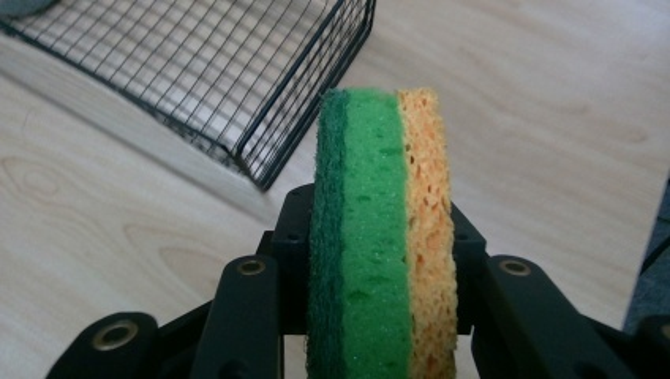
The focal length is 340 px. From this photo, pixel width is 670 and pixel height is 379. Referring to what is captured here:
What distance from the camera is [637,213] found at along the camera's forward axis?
0.716ft

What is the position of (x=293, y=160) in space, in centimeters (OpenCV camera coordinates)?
(-2.7, -1.9, 22.6)

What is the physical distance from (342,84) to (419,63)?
5.8 centimetres

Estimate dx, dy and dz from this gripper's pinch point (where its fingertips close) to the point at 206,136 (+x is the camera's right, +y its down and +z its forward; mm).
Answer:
(-78, -35, 72)

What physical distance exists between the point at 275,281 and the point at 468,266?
4.2 cm

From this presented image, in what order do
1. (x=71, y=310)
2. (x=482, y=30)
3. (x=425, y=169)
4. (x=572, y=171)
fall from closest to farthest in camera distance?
(x=425, y=169), (x=71, y=310), (x=572, y=171), (x=482, y=30)

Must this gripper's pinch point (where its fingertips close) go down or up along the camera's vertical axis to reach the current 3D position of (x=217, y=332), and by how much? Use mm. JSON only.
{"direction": "down", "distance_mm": 16}

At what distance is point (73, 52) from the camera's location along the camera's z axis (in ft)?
0.802

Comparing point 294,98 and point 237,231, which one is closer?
point 237,231

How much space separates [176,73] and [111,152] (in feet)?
0.228

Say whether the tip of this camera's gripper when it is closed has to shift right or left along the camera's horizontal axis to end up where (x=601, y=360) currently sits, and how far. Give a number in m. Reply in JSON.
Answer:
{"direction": "right", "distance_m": 0.029}

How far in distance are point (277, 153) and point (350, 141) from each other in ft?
0.523

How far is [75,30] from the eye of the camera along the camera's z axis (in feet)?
0.818

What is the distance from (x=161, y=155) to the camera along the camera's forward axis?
227 millimetres

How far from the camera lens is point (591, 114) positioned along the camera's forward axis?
235mm

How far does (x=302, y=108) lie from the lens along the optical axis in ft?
0.769

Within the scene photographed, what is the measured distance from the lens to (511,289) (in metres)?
0.065

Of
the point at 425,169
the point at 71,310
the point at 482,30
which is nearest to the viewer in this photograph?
the point at 425,169

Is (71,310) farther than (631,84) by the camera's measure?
No

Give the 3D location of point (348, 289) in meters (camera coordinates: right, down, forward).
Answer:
(0.003, 0.018, 0.062)

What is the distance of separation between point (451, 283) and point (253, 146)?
18.6 centimetres

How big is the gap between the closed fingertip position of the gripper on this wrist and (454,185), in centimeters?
12.9

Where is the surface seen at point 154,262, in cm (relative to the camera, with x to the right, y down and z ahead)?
(-11.1, 4.5, 21.0)

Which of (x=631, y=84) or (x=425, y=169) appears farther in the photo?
(x=631, y=84)

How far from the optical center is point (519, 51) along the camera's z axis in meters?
0.248

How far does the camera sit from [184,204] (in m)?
0.219

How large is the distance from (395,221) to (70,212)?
0.236 m
